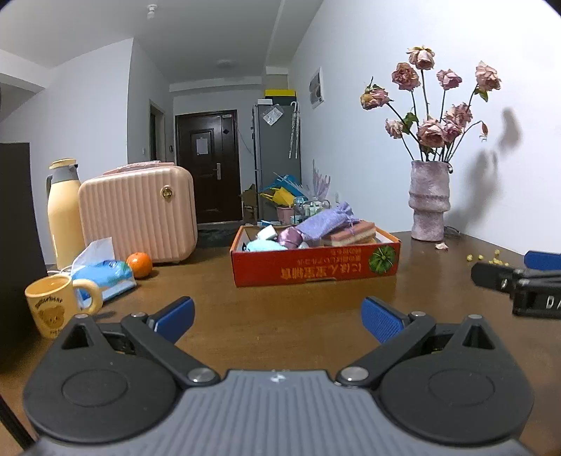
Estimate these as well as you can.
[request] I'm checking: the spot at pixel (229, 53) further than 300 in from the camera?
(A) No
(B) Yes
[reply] (A) No
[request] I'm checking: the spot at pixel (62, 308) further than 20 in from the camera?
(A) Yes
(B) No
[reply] (B) No
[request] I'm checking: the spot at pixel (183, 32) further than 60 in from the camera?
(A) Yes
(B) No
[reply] (A) Yes
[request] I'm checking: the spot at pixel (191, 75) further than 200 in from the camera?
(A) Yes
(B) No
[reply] (B) No
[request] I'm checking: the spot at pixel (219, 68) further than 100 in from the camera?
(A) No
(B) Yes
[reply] (B) Yes
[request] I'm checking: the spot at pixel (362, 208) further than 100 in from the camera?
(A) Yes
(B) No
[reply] (B) No
